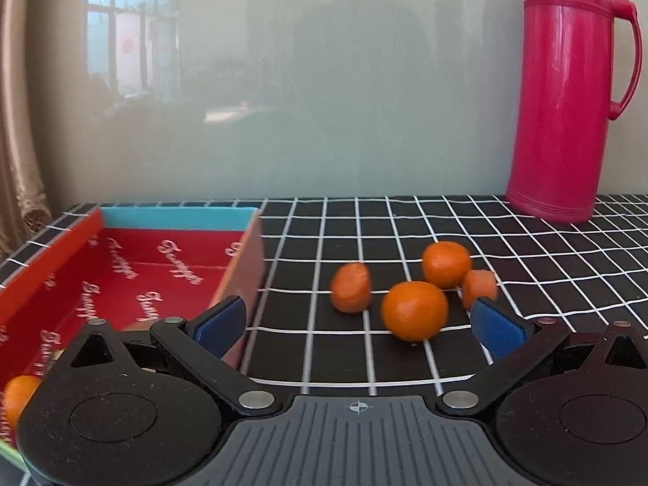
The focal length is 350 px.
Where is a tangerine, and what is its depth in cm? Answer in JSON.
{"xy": [414, 308], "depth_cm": 20.5}
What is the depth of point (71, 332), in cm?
18.7
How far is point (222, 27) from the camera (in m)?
0.40
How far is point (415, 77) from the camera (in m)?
0.44
